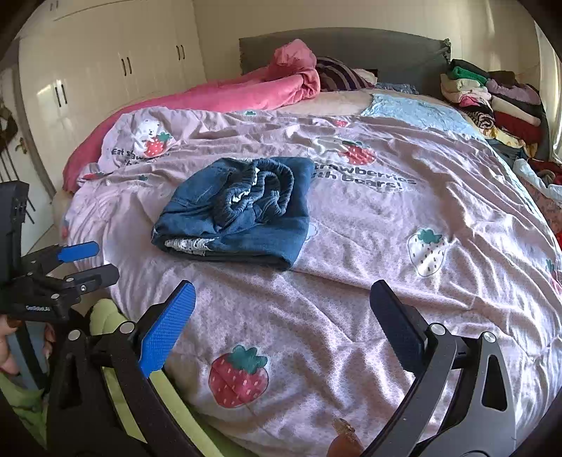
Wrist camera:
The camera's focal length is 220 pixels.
[INFO] the grey headboard located at (351, 49) to pixel (318, 154) dist: 180.2 centimetres.
[INFO] pixel (293, 224) ↔ pixel (271, 44) distance: 228.8 centimetres.
[INFO] nearer of the grey headboard located at (351, 49) and pixel (318, 154): Pixel (318, 154).
